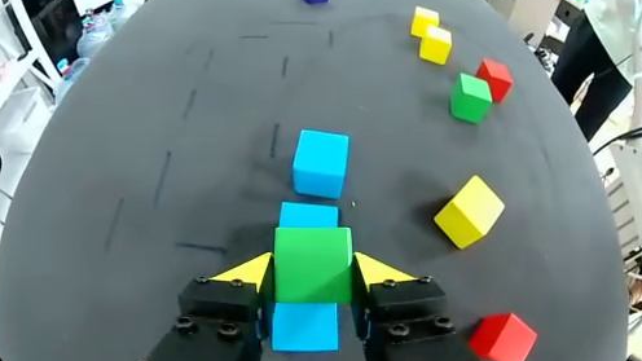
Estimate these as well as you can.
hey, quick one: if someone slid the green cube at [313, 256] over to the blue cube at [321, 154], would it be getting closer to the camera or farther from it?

farther

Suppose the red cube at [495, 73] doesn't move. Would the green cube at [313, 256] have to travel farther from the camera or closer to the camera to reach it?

farther

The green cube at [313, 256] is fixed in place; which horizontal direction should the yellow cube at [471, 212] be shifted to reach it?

left

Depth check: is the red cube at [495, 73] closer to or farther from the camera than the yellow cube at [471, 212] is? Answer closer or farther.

farther

